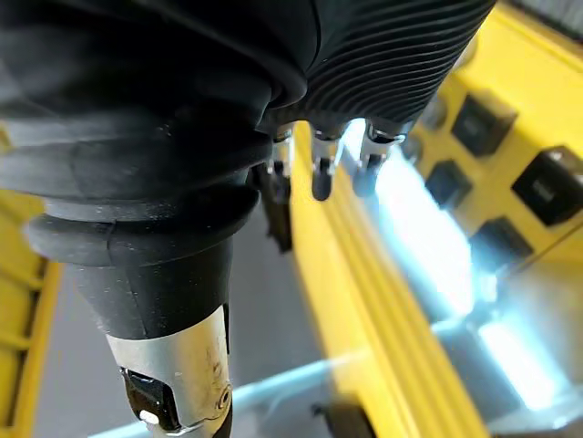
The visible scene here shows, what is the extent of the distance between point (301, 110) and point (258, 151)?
0.04m

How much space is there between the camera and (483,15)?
0.07m

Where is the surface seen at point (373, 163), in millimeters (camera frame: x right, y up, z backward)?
(51, 38, -157)

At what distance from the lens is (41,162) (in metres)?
0.05

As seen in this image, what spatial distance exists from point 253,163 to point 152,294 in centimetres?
4.4

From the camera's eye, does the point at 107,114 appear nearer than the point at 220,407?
Yes

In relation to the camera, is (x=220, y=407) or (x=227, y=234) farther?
(x=220, y=407)

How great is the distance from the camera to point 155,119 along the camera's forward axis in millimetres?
50

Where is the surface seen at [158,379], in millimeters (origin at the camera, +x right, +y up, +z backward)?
(-42, -50, -93)

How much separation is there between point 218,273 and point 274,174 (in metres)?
0.11

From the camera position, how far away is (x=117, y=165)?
0.05 m

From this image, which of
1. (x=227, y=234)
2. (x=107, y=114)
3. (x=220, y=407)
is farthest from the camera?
(x=220, y=407)

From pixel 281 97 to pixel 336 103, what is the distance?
3.1 cm

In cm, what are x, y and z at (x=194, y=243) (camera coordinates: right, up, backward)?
(-2.1, -0.3, -6.5)

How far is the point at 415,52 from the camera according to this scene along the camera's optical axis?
79 millimetres

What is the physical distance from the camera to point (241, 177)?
0.246 ft

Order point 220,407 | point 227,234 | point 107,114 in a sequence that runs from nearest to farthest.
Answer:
point 107,114, point 227,234, point 220,407

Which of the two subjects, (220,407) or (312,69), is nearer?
(312,69)

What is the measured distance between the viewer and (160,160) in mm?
52

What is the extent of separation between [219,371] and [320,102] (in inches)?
4.14

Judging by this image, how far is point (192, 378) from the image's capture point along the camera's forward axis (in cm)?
9.7

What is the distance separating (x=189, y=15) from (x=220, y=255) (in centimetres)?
5.4

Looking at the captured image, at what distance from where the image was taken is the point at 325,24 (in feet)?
0.22
